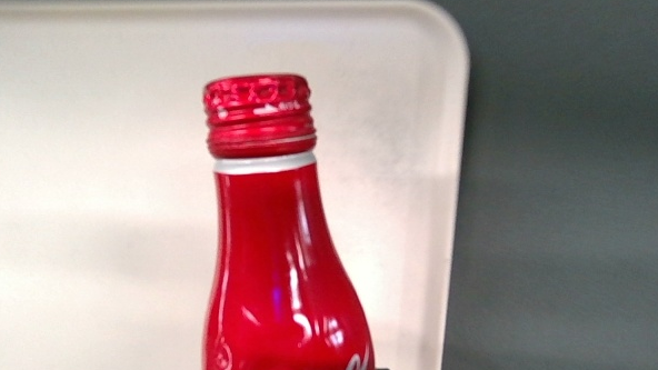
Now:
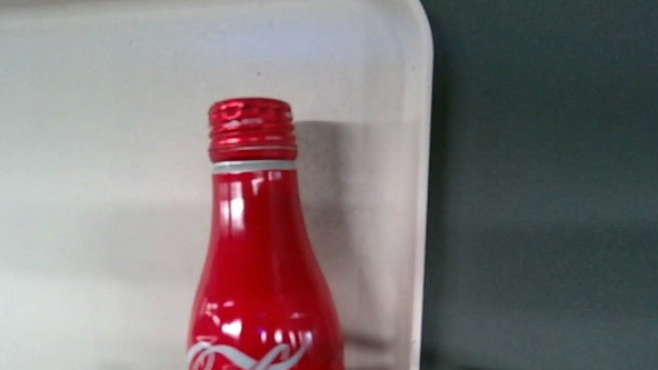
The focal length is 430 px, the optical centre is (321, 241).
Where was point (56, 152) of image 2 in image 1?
[176, 122]
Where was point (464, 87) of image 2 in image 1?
[481, 91]
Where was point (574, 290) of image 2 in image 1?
[548, 232]
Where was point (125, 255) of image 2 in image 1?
hidden
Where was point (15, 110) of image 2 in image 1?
[145, 89]
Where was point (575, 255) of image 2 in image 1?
[550, 207]
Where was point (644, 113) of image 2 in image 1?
[597, 115]
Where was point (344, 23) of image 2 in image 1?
[400, 42]
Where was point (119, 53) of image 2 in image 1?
[232, 51]
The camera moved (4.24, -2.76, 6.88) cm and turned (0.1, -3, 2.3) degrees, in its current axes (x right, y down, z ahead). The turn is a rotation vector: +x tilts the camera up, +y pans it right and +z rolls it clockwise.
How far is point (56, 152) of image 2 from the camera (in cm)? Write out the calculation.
In image 1: (176, 122)
Lens distortion: small
With the camera's turn undone = (176, 122) rotated by (-0.1, 3, -2.3) degrees = (196, 130)
Disparity in x = 196 − 56 = 140 px
Pixels from centre = 196 − 321 = -125 px
Depth = (focal length × move right − pixels from centre × move ahead) ÷ disparity = (430 × 4.24 − (-125) × 6.88) ÷ 140 = (1823.2 − (-860)) ÷ 140 = 2683.2 ÷ 140 = 19.2 cm
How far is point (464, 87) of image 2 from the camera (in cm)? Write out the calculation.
In image 1: (481, 91)
Lens distortion: small
With the camera's turn undone = (481, 91) rotated by (-0.1, 3, -2.3) degrees = (501, 82)
Disparity in x = 501 − 464 = 37 px
Pixels from centre = 501 − 321 = 180 px
Depth = (focal length × move right − pixels from centre × move ahead) ÷ disparity = (430 × 4.24 − 180 × 6.88) ÷ 37 = (1823.2 − 1238.4) ÷ 37 = 584.8 ÷ 37 = 15.8 cm
